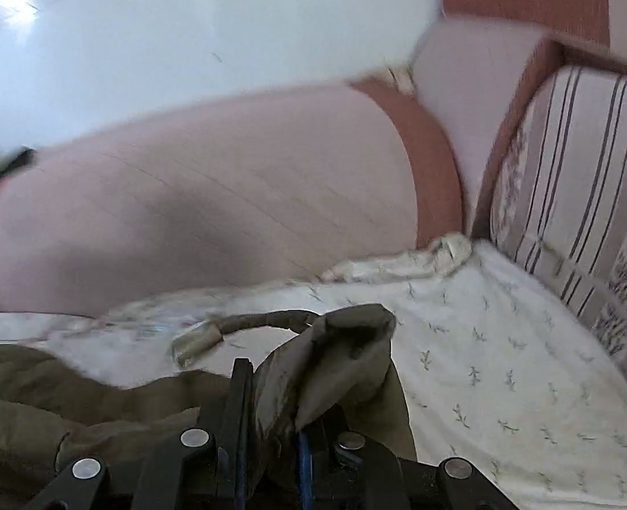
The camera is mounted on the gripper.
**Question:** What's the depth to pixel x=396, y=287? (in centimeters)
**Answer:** Pixel x=396, y=287 sits about 45 cm away.

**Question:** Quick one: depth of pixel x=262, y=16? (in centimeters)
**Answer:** Close to 54 cm.

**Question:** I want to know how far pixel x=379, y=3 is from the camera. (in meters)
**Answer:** It's 0.57 m away.

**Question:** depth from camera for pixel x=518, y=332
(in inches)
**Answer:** Somewhere near 15 in.

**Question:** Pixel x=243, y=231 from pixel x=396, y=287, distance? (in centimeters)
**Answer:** About 21 cm.

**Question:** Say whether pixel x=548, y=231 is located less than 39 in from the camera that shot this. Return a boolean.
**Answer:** True

